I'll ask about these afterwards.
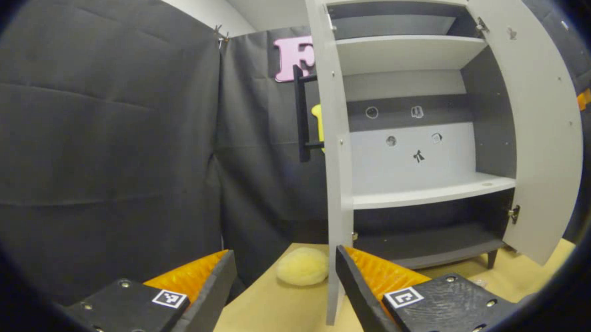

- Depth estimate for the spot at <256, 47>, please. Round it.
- 105 centimeters
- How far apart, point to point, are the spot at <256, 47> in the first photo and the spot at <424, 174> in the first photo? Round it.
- 115 centimeters
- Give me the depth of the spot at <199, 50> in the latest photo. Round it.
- 96 centimeters
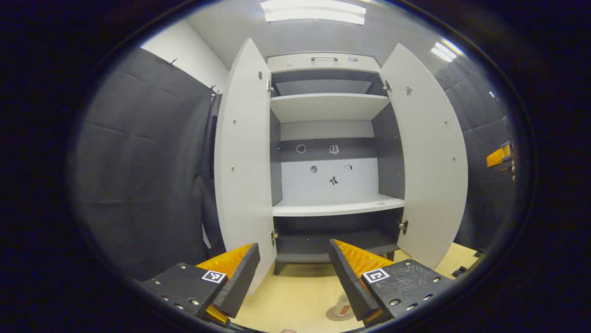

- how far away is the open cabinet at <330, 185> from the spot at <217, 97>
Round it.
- 127 centimeters
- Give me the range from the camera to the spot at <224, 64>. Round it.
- 203 centimeters
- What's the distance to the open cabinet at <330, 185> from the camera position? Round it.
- 72 centimeters
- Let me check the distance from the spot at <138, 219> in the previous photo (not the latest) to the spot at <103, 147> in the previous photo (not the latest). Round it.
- 31 centimeters
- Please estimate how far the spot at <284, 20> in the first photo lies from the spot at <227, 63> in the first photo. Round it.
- 264 centimeters
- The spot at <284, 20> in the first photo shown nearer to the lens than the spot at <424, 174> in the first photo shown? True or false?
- False
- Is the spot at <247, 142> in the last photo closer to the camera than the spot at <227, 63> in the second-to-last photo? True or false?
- True
